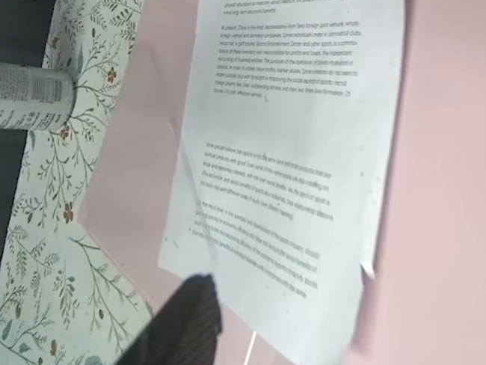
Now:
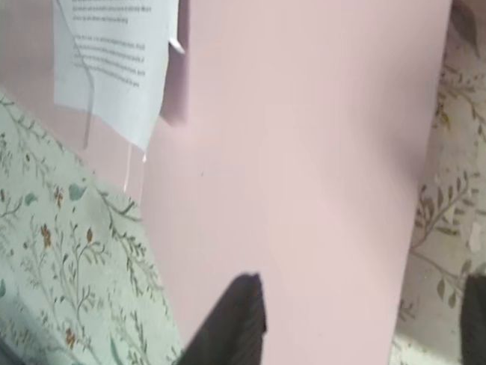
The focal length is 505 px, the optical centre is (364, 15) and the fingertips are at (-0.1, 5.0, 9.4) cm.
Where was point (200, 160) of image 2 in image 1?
out of view
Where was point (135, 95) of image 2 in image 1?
[299, 304]
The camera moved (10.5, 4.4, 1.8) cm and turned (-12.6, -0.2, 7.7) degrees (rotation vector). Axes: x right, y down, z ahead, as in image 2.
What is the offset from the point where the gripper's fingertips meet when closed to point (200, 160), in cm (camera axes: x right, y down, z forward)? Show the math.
Match in image 1: out of view, so can't triangulate
Depth ≈ 23.8 cm
Right of the camera ≈ -7.7 cm
Down from the camera ≈ 6.4 cm
Offset = (right, down, depth) - fingertips = (-7.7, 6.4, 23.8) - (-0.1, 5.0, 9.4) = (-7.6, 1.4, 14.4) cm
Between the fingers? no
